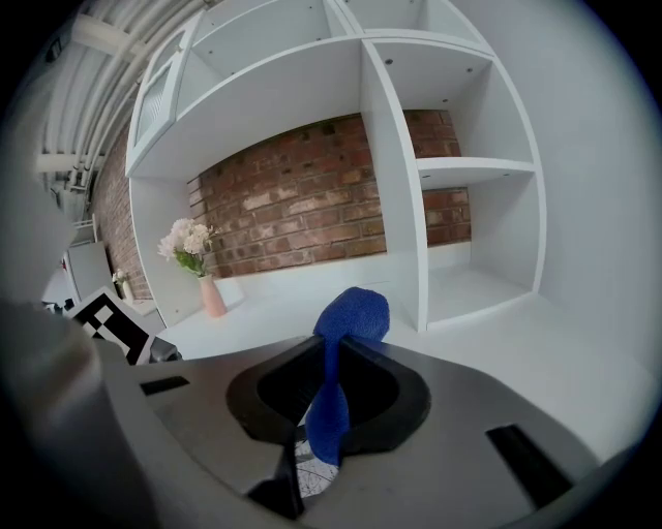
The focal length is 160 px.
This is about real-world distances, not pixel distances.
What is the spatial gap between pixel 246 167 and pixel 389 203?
0.526 metres

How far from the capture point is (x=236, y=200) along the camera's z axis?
52.6 cm

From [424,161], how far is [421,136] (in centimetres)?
40.2

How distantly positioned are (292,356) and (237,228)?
625mm

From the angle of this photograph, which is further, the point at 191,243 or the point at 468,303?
the point at 191,243

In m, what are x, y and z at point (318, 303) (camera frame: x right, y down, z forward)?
(-0.040, 0.114, 0.400)

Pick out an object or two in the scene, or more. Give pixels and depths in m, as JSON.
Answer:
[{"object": "blue cloth", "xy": [352, 316], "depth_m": 0.108}]

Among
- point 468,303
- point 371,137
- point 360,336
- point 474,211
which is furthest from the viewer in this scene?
point 474,211

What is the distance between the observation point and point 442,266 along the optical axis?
412mm

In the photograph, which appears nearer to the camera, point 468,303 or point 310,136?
point 468,303

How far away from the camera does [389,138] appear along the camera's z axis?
200 millimetres

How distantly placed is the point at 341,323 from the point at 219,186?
0.712 metres

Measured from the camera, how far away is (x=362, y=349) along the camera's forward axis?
80mm

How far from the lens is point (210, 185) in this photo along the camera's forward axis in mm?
523

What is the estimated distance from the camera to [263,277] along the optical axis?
49.7 cm

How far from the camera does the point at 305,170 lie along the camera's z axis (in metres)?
0.474

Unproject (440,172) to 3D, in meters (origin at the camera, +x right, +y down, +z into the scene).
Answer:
(0.153, -0.126, 0.182)

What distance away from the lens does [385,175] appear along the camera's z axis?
0.283 meters
